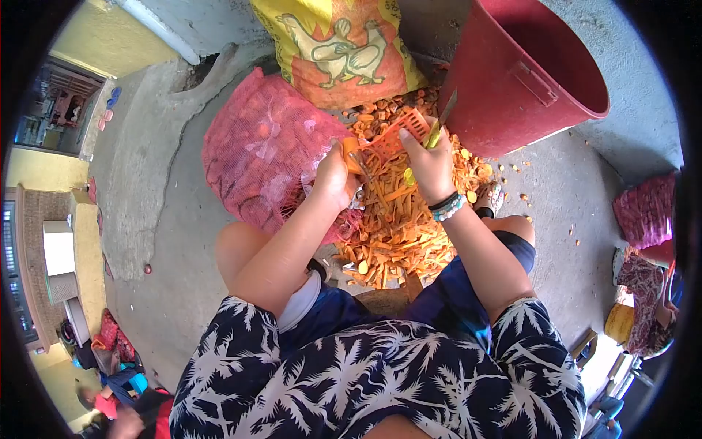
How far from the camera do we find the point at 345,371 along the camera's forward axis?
0.602ft

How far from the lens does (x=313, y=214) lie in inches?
11.76

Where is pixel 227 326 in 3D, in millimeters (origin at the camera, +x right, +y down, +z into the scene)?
(-131, 112, 200)

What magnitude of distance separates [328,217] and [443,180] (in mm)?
162

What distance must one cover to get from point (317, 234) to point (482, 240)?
0.22 m

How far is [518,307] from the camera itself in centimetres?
21.3

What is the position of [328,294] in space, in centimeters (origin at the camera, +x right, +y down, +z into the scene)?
(-3.6, 13.2, 40.4)

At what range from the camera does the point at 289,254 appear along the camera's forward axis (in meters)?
0.29

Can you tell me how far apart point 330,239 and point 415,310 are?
1.353 ft

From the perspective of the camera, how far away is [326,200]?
302 millimetres

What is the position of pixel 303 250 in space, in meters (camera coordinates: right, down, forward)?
(-0.060, 0.037, 0.303)

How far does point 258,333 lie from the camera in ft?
0.70

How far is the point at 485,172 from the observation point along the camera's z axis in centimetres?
71.2

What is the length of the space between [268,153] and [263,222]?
0.728 ft

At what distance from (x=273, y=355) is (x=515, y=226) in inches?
15.81

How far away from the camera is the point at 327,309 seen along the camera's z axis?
1.256ft

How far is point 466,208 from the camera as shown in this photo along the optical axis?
0.871 ft

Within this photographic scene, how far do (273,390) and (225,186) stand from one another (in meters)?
0.67
